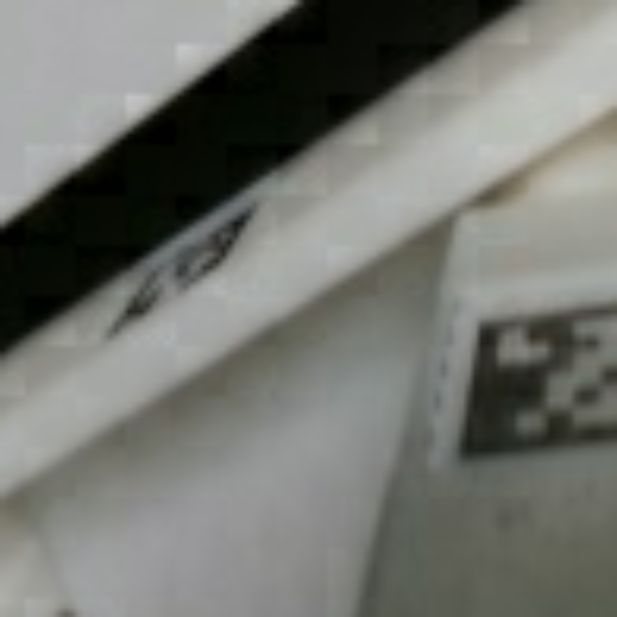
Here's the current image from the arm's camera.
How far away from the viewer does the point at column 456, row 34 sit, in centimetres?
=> I'd estimate 14.1 cm.
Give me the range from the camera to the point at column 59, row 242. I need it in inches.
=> Maybe 6.6 in.
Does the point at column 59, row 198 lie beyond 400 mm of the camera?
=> No.
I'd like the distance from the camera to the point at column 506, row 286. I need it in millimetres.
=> Close to 109 mm.
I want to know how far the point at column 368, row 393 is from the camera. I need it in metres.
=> Close to 0.156 m.
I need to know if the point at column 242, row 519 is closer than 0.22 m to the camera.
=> Yes.
